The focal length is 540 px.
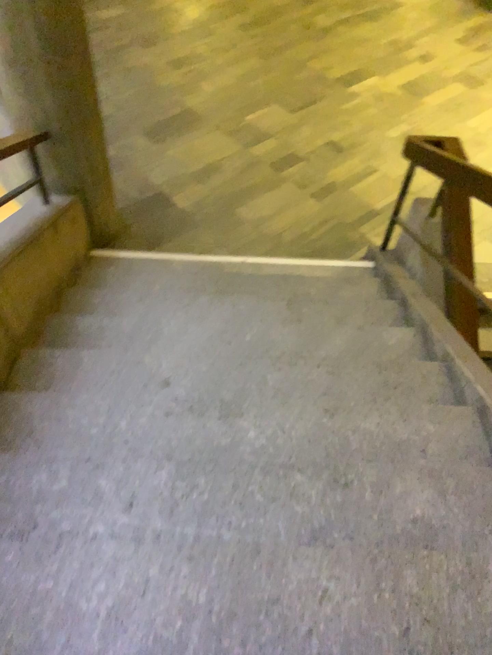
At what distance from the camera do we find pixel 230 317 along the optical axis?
2.99 m

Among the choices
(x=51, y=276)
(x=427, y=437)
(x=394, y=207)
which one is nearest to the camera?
(x=427, y=437)

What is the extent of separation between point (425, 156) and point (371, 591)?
7.76 feet

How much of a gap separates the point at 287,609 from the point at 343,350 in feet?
4.82

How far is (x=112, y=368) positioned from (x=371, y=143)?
358 cm

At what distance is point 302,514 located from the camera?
5.56 ft

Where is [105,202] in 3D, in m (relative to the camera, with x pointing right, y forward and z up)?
(-0.92, 3.59, 0.78)

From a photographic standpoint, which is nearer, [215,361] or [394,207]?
[215,361]

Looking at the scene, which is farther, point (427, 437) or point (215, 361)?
point (215, 361)

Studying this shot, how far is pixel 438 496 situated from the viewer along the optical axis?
1.77 meters

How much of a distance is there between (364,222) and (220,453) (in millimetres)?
2795

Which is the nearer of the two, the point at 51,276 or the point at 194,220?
the point at 51,276

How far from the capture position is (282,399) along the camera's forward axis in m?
2.26

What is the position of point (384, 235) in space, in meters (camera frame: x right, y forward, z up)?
(1.01, 3.95, 0.62)

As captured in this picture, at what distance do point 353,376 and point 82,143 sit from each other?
2.09m

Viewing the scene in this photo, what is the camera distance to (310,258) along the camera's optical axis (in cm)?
396

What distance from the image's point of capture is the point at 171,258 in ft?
12.3

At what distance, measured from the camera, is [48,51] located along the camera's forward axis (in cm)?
271

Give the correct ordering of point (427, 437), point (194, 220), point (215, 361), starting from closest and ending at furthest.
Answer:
point (427, 437)
point (215, 361)
point (194, 220)

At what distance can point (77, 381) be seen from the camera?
7.66 feet

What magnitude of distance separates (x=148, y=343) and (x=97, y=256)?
4.19ft

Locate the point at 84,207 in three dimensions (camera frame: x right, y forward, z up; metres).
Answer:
(-1.03, 3.48, 0.73)

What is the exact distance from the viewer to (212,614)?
1356mm
